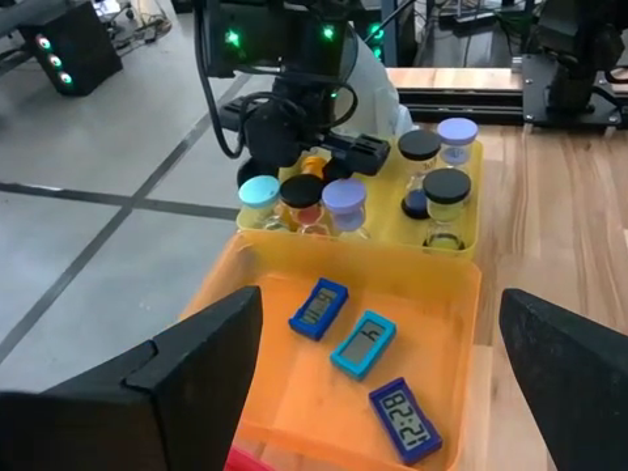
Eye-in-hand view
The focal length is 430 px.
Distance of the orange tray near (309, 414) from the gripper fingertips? Around 11.7 inches, I'd say.
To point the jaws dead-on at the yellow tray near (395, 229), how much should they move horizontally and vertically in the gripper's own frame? The sideways and vertical offset from the gripper's axis to the yellow tray near (395, 229) is 1.7 inches to the right and 4.3 inches down.
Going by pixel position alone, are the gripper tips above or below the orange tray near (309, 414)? In the 2D image, the gripper tips are above the orange tray near (309, 414).
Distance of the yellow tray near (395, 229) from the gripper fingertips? Around 16.1 inches, I'd say.
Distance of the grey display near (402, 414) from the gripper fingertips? Around 10.7 inches, I'd say.
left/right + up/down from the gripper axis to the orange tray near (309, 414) You'd move 1.8 inches to the left and 8.5 inches down.
